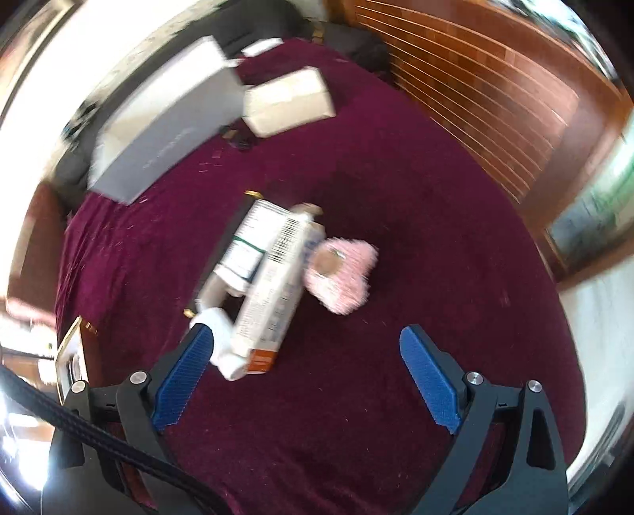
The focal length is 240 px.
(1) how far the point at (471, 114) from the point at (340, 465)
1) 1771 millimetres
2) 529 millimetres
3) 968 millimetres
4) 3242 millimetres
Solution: 3
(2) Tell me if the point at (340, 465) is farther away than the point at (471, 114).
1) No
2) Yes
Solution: 1
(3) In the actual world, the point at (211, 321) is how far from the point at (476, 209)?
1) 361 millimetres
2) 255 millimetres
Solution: 2
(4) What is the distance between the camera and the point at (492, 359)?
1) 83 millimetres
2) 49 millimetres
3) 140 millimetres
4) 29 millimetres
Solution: 3
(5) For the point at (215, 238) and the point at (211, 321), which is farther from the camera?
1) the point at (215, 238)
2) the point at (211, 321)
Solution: 1
